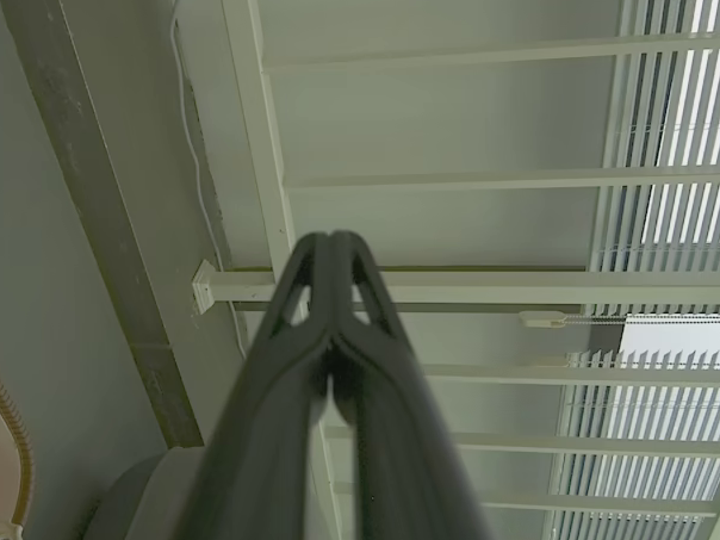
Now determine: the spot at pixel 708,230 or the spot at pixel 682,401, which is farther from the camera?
The spot at pixel 682,401.
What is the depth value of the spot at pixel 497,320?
1173 mm.
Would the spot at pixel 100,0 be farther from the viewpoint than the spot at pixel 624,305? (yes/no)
No.
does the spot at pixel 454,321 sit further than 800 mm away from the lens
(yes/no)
Yes.
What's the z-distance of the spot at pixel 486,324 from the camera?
1189 mm.
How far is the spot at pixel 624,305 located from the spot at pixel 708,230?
181 mm.
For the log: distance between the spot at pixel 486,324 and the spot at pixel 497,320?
26 mm.
